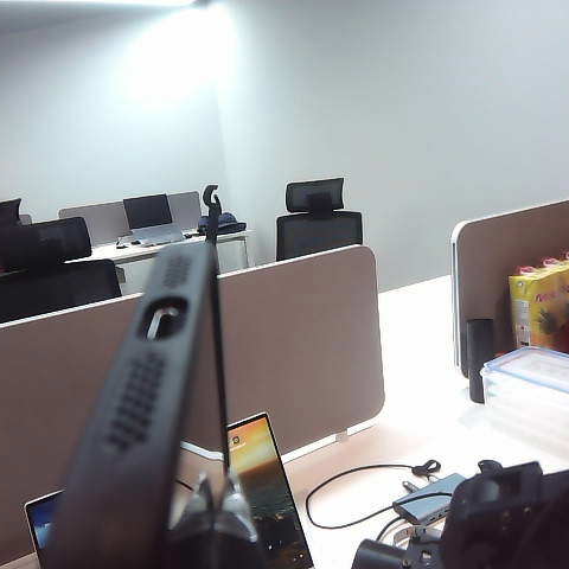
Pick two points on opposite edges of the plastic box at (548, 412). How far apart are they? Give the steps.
Actual size ~ 16.5 cm
Edges: (540, 445), (564, 354)
Size in pixels = sqrt((564 - 540)**2 + (445 - 354)**2) = 94 px
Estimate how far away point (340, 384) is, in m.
0.948
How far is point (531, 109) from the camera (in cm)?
235.6
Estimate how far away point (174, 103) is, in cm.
490.6
